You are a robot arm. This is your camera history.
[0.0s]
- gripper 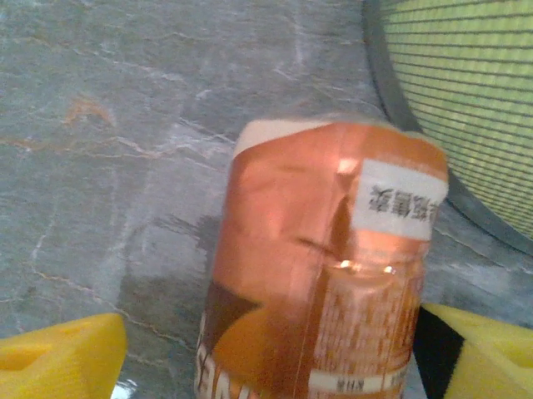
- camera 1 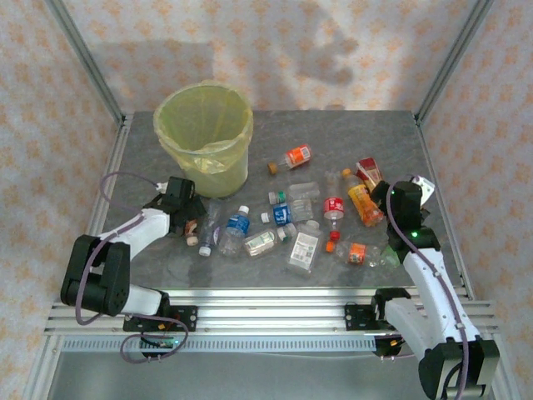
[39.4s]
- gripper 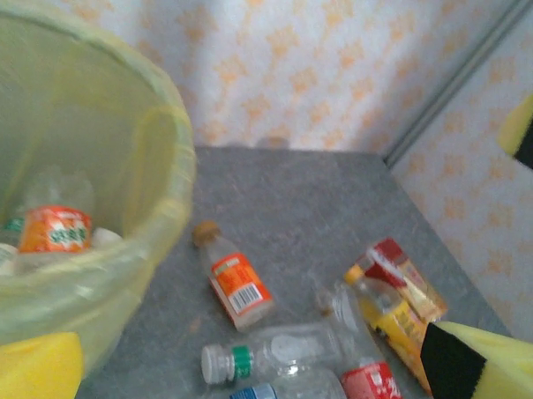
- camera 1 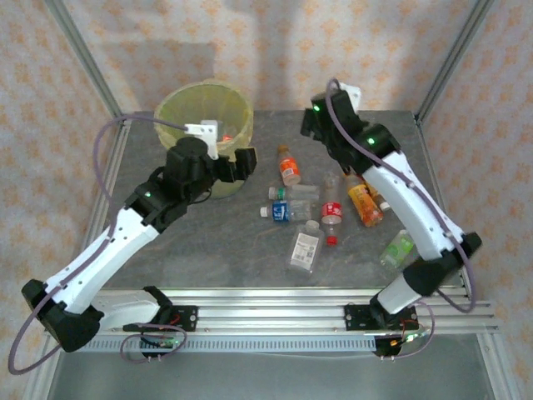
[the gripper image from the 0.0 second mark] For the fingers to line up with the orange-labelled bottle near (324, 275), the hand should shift 1.2 centimetres right.
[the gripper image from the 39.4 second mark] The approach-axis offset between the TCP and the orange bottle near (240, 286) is 27.7 centimetres.
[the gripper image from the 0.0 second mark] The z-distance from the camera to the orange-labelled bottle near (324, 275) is 6.9 centimetres.
